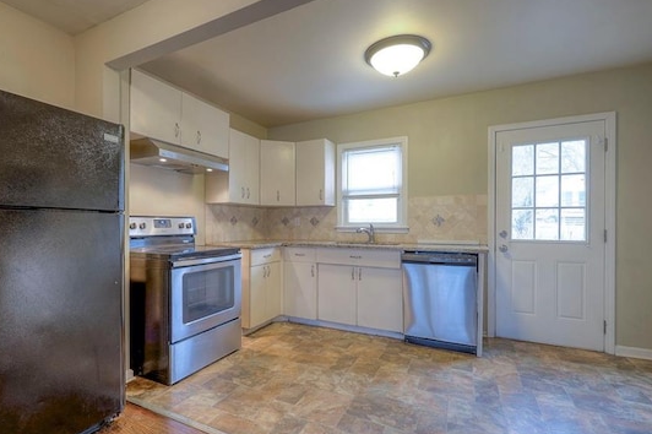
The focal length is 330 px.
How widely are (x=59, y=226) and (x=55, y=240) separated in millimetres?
69

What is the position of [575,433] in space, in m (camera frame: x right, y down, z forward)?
(1.29, 1.14, 1.82)

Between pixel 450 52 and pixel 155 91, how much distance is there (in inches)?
86.6

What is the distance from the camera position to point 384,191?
375 cm

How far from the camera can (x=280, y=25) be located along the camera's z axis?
2.12 m

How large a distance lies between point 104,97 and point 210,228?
164 cm

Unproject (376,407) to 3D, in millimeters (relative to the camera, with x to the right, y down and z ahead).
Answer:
(294, 1139, 1984)

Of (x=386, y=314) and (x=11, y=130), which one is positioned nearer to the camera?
(x=11, y=130)

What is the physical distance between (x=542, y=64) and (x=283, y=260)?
9.40ft

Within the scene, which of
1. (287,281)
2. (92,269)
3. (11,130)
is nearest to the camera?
(11,130)

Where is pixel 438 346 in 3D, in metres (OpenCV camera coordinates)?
(0.97, 1.14, 2.97)

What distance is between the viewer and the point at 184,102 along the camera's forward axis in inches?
104

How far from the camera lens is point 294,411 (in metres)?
1.90

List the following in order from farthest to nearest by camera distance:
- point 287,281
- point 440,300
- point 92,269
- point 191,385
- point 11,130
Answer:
1. point 287,281
2. point 440,300
3. point 191,385
4. point 92,269
5. point 11,130

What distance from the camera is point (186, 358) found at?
2.24 m

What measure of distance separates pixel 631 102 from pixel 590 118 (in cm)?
28

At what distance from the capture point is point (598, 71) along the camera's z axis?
3023 mm

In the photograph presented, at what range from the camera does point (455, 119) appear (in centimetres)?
346

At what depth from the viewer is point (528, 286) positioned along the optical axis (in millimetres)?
3189

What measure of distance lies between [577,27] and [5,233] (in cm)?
338

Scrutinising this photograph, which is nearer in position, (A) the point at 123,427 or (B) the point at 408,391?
(A) the point at 123,427

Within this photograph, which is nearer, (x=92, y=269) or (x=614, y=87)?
(x=92, y=269)

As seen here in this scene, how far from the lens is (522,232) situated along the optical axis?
3.23m
